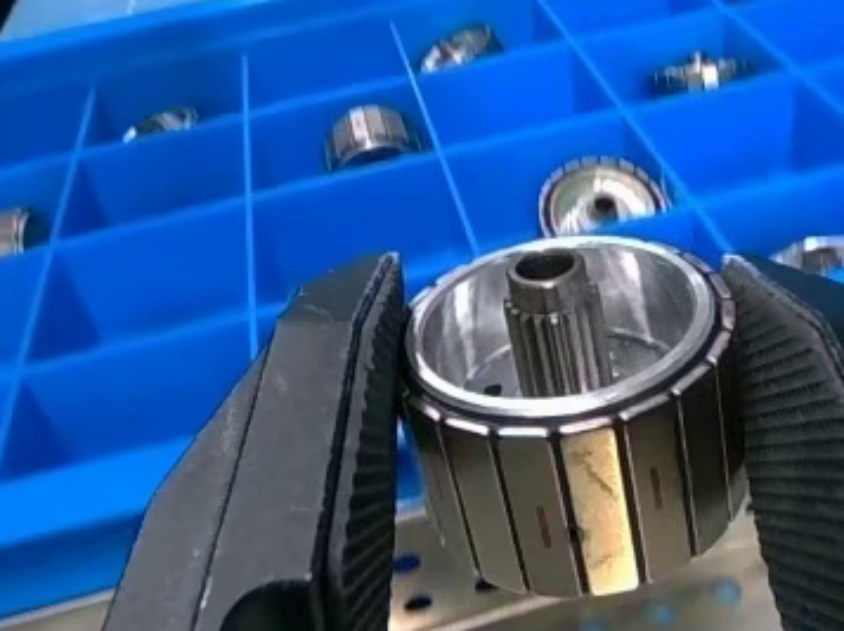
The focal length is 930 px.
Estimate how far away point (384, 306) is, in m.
0.086
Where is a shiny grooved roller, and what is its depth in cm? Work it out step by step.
Pixel: (573, 400)
Opposite edges: (560, 239), (585, 595)
Span in pixels = sqrt((585 - 560)^2 + (595 - 239)^2) = 357 px
Real span ≈ 3.3 cm
Depth = focal length * real span / span in pixels = 930 * 3.3 / 357 = 8.6 cm
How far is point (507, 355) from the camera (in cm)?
9.5
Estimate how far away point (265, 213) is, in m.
0.260
